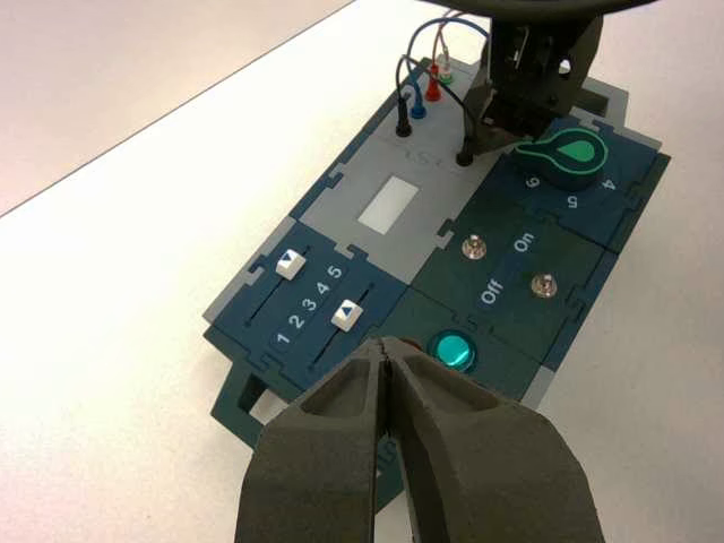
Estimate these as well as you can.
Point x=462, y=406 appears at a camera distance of 91 millimeters.
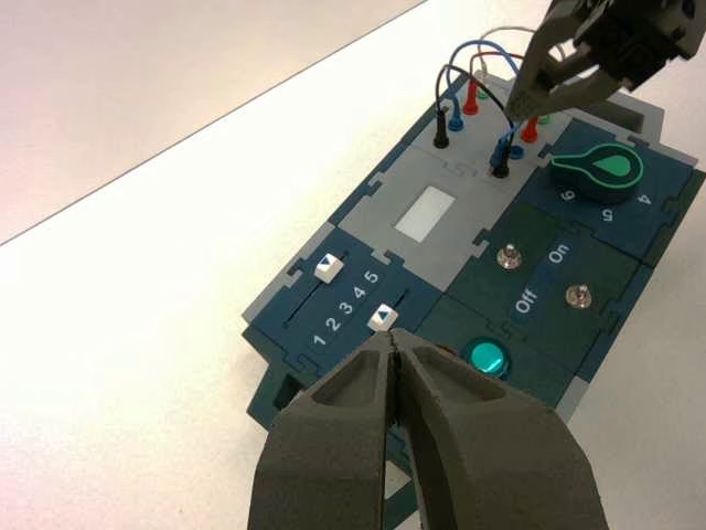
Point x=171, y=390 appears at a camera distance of 411 millimeters.
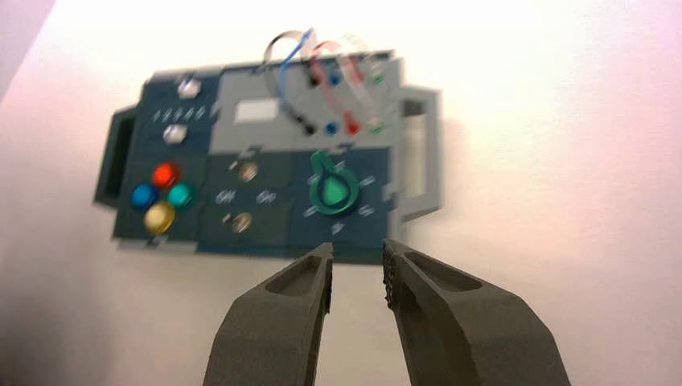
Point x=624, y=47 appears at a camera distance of 380 millimeters.
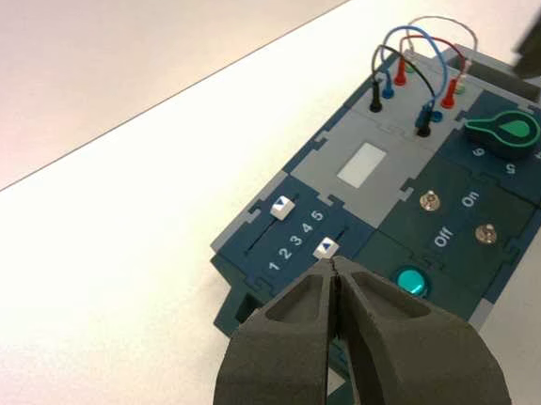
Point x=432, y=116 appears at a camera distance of 390 millimeters.
